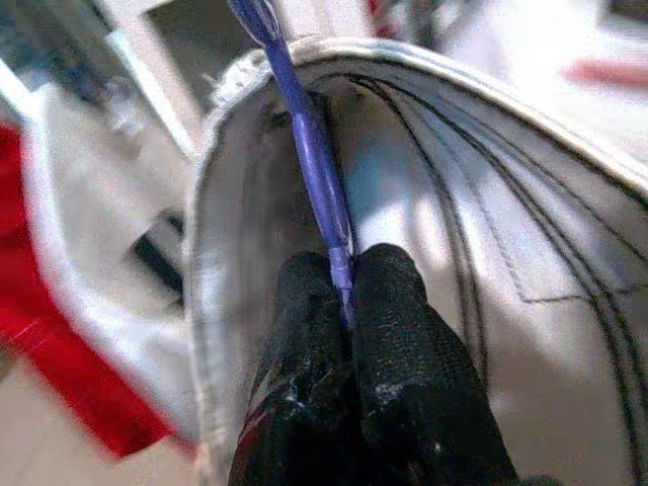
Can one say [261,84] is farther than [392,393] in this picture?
Yes

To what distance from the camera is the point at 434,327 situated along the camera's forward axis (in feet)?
0.211

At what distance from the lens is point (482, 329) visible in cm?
11.7

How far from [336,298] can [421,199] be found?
0.191 feet

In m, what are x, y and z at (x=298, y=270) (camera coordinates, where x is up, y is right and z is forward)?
(-0.007, -0.005, 0.086)

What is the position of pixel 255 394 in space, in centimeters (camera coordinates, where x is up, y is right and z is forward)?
(-2.3, -1.0, 6.1)

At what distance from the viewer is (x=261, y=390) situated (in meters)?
0.060

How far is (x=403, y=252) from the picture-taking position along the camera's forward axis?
0.284 ft

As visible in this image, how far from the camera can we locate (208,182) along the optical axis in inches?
4.29

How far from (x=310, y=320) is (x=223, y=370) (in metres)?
0.075

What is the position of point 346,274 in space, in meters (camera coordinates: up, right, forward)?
(-0.007, 0.004, 0.081)

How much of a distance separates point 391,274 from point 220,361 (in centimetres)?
8.0

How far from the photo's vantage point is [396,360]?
58 mm

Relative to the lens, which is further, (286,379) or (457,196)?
(457,196)

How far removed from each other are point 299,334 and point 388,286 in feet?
0.056

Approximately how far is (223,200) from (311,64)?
0.047 metres

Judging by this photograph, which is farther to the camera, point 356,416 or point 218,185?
point 218,185

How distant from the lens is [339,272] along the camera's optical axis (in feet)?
0.266

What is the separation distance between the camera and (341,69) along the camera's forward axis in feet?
0.302

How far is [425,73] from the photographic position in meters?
0.079

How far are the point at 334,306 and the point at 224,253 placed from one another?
0.062m
